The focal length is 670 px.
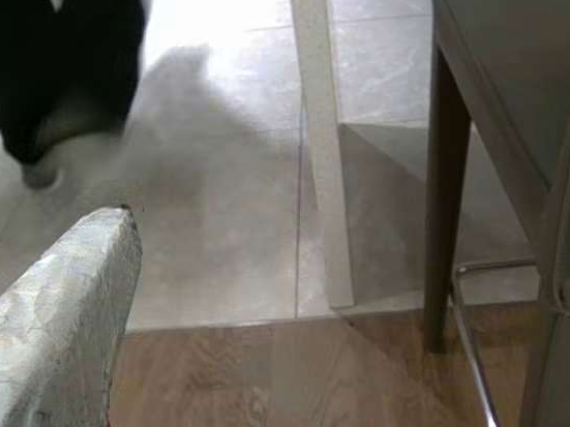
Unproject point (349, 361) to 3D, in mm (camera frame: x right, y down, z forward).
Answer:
(100, 231, 1023)

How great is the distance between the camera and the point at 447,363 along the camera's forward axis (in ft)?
3.270

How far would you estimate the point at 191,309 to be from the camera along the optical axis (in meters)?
1.147

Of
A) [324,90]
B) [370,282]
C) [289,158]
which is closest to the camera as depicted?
[324,90]

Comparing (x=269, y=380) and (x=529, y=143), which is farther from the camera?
(x=269, y=380)

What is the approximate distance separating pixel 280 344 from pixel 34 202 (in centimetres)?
69.0

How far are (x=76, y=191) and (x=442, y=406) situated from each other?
2.998ft

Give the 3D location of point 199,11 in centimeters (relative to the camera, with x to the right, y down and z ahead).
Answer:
(-26.4, -62.9, 217.6)

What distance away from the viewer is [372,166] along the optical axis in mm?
1411

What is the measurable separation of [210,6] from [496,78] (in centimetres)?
182.4

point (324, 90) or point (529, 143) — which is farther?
point (324, 90)

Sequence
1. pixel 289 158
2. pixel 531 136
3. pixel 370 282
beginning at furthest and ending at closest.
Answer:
1. pixel 289 158
2. pixel 370 282
3. pixel 531 136

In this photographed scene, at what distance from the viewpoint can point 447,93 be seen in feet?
2.469

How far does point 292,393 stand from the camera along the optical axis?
988mm

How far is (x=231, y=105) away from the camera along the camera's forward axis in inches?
66.35

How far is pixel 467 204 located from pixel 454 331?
1.082 feet

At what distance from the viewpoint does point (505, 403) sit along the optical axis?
0.925 meters

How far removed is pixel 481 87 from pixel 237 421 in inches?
25.46

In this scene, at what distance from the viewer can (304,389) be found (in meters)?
0.992

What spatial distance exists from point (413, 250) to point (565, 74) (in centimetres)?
72.8

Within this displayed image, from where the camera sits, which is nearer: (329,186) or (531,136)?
(531,136)

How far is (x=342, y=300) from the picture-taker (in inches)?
43.25

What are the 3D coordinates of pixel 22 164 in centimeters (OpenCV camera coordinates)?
(-57.3, -10.3, 152.7)
